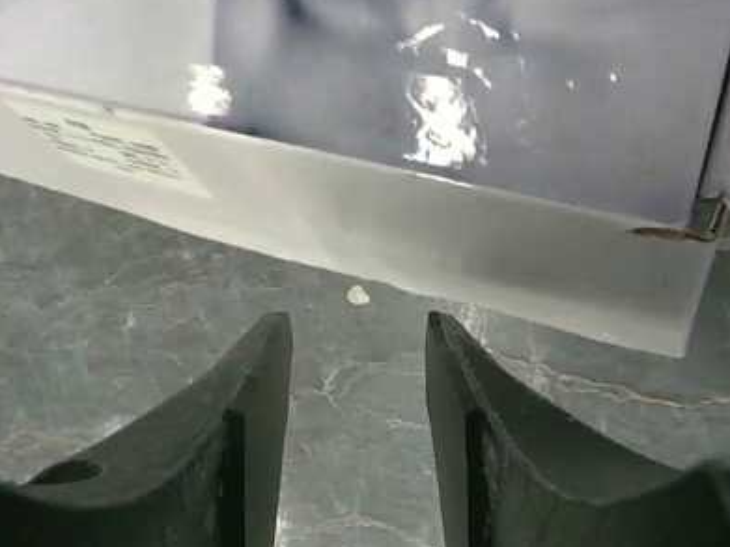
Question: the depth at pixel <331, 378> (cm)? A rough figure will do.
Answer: Approximately 23 cm

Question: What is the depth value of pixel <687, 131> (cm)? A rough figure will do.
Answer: Approximately 10 cm

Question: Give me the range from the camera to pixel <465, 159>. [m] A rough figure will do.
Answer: Approximately 0.12 m

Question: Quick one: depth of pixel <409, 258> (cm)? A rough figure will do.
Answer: Approximately 16 cm

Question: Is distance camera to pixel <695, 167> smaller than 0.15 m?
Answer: Yes

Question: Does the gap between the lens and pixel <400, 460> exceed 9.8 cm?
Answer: Yes

